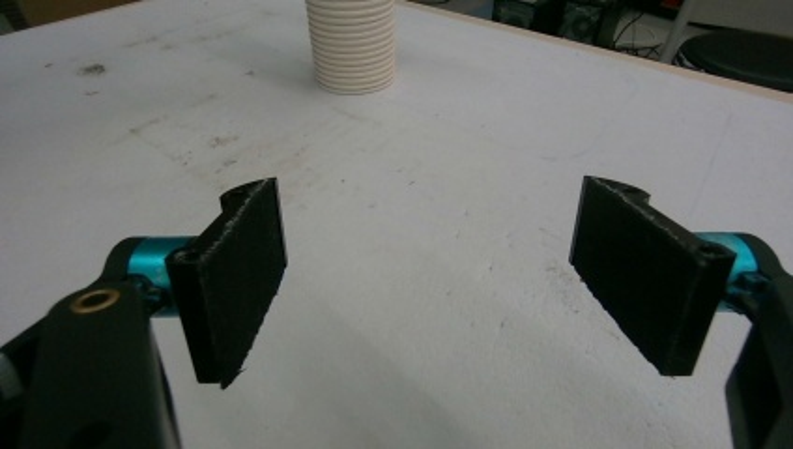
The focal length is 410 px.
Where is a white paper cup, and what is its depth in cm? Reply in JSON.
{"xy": [350, 23], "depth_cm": 31.0}
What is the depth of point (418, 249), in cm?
21.9
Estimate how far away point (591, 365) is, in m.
0.172
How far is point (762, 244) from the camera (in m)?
0.082
